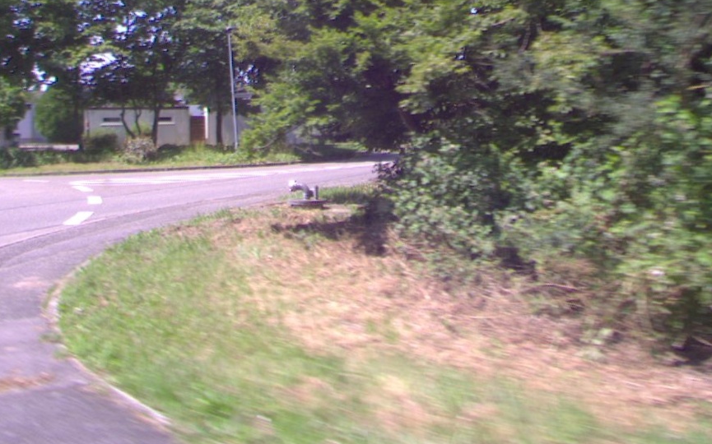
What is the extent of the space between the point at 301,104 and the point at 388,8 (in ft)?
7.13

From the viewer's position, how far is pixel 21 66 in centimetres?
3520

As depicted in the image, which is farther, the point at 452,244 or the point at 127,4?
the point at 127,4

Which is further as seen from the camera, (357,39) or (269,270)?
(357,39)

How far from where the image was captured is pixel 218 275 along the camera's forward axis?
317 inches

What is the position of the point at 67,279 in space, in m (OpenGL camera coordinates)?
(-2.56, -0.48, -7.26)

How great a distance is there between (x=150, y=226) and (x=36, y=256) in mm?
2336

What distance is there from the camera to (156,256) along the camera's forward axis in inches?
340

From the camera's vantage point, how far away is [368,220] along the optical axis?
37.2 ft

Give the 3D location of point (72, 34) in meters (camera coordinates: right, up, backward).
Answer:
(-10.78, 6.85, -30.07)

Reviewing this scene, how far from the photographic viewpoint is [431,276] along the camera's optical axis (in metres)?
9.01

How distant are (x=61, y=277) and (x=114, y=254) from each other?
1.24 meters

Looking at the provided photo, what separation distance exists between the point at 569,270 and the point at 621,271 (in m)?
0.82

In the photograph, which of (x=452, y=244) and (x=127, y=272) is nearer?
(x=127, y=272)

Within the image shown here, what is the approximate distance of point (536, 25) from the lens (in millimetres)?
10324

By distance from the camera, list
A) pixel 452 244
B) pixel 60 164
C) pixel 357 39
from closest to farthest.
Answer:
pixel 452 244 < pixel 357 39 < pixel 60 164

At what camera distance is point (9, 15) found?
3019 cm

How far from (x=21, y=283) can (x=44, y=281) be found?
0.19 meters

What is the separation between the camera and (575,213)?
826 cm

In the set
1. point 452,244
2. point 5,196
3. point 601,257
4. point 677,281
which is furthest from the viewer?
point 5,196

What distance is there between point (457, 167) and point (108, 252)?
4.17 meters

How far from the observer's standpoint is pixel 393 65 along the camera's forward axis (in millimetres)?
11000

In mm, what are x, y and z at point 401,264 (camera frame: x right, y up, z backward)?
(502, -443, -9180)
